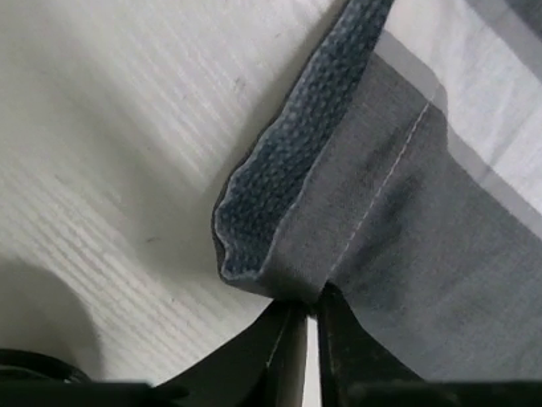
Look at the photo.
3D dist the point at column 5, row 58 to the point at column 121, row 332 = 7.4 centimetres
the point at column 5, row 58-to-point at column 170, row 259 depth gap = 2.6 centimetres
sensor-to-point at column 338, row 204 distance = 13.4 centimetres
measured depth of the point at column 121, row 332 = 14.6 centimetres
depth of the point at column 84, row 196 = 12.9 centimetres
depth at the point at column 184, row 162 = 12.9 centimetres
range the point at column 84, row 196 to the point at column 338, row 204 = 6.2 centimetres
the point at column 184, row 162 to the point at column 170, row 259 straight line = 2.7 centimetres
